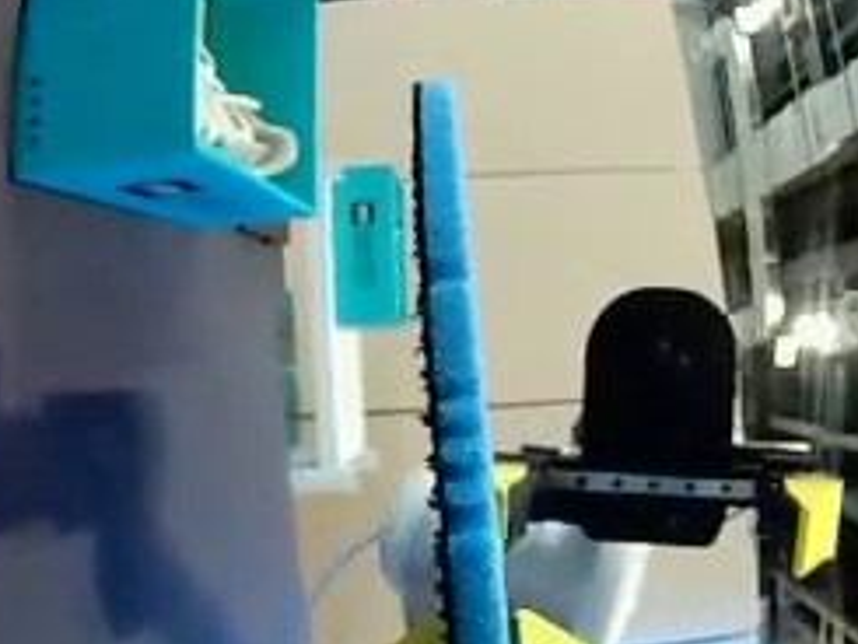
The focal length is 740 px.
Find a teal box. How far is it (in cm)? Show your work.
Location: (372, 246)
Opposite edges: (372, 166), (372, 327)
Size in the image = 327 - 166 = 161 px
Actual size: about 40.6 cm
Depth = focal length * actual size / size in the image = 740 * 40.6 / 161 = 186.6 cm
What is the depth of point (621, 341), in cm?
32.0
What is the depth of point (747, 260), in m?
7.738
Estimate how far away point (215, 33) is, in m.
0.750
